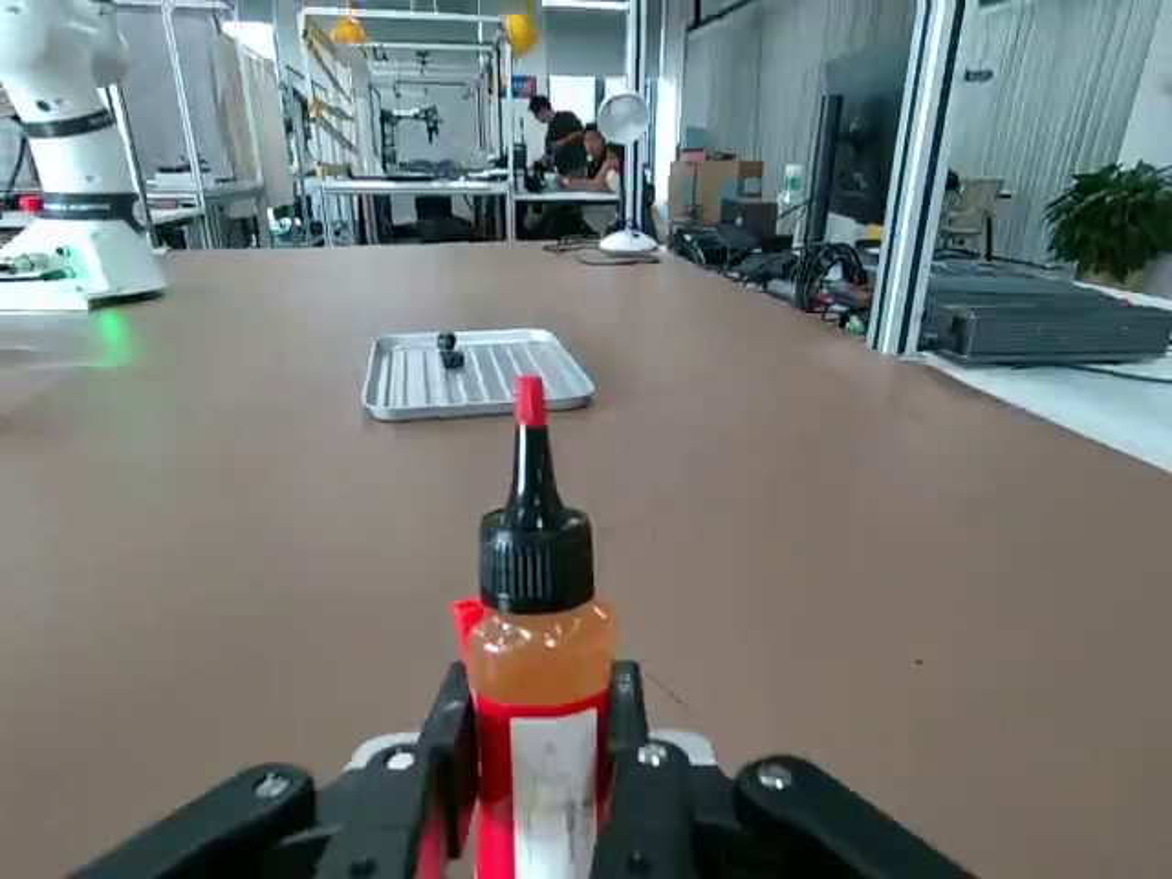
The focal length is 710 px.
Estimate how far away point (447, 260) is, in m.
1.483
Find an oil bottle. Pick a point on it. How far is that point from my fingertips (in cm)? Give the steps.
Where the fingertips would meet: at (549, 691), depth ≈ 15.6 cm
Oil bottle: at (546, 669), depth ≈ 12.2 cm
Forward = object depth − fingertip depth = 12.2 − 15.6 = -3.4 cm
Right of the fingertips ≈ 0.1 cm
Down from the fingertips ≈ -1.6 cm
Straight-line distance = √(forward² + right² + down²) = √((-3.4)² + 0.1² + (-1.6)²) = 3.8 cm
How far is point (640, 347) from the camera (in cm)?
82.0
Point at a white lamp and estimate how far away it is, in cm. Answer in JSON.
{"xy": [623, 123], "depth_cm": 149.3}
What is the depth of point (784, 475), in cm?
49.2
